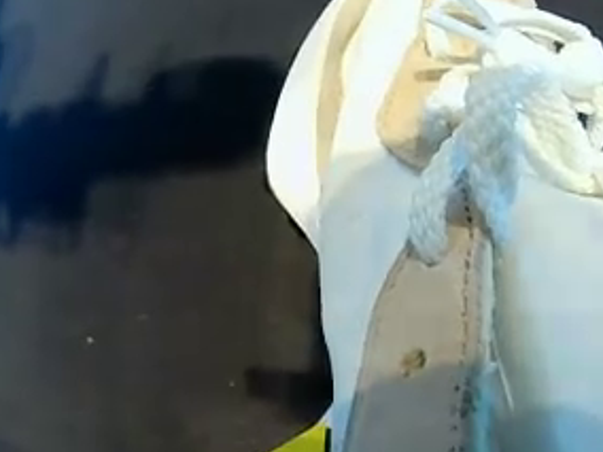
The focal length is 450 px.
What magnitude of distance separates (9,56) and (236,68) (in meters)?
0.27

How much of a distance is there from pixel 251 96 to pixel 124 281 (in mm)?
134

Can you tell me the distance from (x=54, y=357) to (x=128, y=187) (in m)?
0.13

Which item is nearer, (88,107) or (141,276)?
(141,276)

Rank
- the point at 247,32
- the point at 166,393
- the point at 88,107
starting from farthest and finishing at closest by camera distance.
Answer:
the point at 88,107 > the point at 247,32 > the point at 166,393

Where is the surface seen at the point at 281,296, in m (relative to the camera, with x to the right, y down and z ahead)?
(-0.011, 0.036, 0.231)

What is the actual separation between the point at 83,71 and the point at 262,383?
0.26 metres

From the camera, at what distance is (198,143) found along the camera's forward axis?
0.26m

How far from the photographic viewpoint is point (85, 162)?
28.5cm

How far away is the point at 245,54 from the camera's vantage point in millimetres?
261

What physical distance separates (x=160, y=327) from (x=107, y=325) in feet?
0.14

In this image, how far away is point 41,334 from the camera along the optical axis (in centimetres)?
27.6

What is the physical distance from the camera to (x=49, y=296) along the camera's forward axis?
27.8 cm

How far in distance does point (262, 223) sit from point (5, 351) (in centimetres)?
23.9

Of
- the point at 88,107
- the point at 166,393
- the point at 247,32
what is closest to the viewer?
the point at 166,393

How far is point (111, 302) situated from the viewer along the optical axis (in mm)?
261

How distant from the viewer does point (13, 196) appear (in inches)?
12.00

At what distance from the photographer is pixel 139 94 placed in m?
0.28

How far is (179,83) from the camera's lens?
27.1 centimetres

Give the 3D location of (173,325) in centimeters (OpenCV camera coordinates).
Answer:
(-7.4, 5.6, 24.6)

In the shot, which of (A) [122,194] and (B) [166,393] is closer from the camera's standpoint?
(B) [166,393]

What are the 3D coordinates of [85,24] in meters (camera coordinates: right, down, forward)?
(-0.180, -0.166, 0.313)
